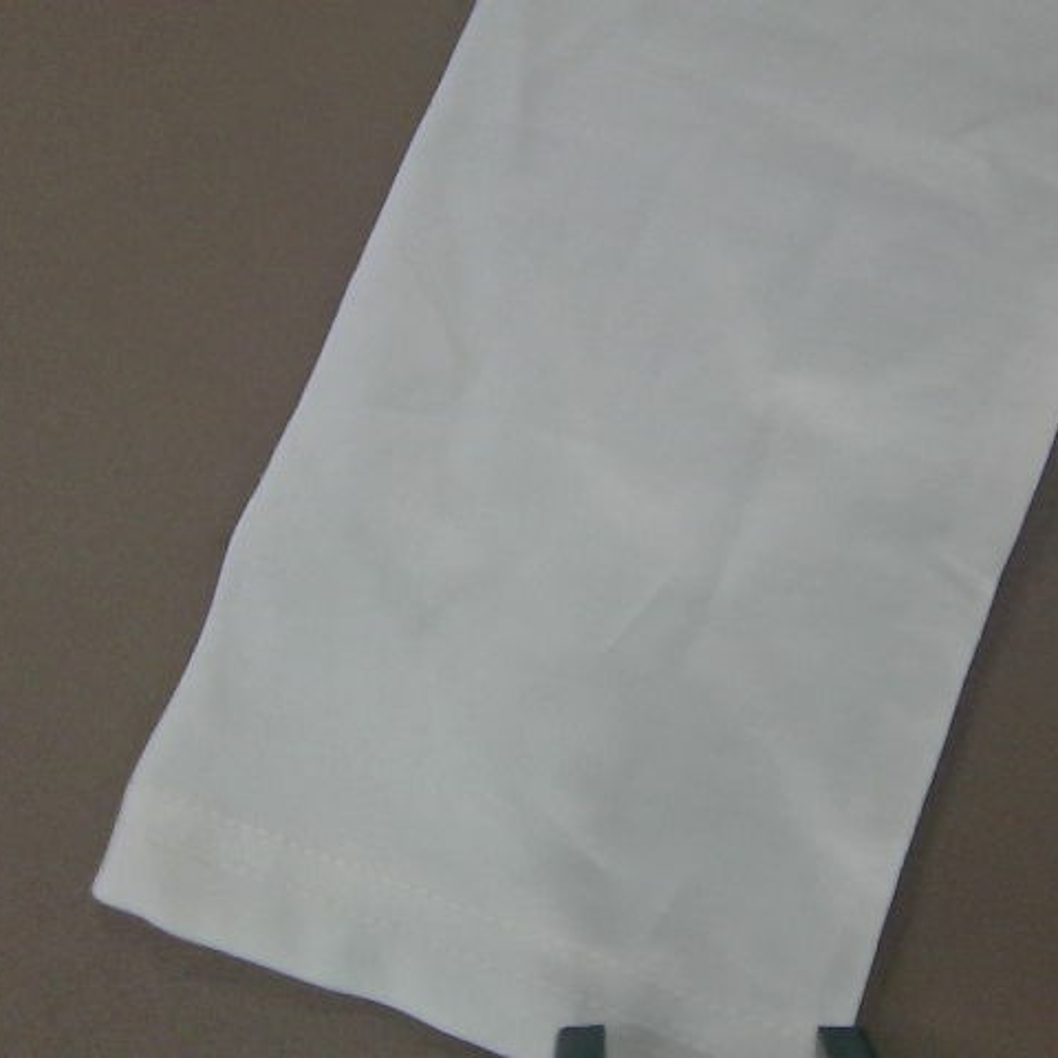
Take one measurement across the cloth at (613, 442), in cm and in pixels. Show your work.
Physical size ≈ 12.5 cm
Edge pixels: (329, 342), (994, 576)
Size in pixels = √((994 − 329)² + (576 − 342)²) = 705 px
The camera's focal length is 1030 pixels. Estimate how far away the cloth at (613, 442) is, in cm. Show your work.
Distance from the camera = focal length × physical size / size in pixels = 1030 × 12.5 / 705 = 18.3 cm
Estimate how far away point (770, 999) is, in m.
0.16
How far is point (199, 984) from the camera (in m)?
0.16
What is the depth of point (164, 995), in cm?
16.3
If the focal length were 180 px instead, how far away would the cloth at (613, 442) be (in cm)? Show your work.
Distance from the camera = focal length × physical size / size in pixels = 180 × 12.5 / 705 = 3.2 cm
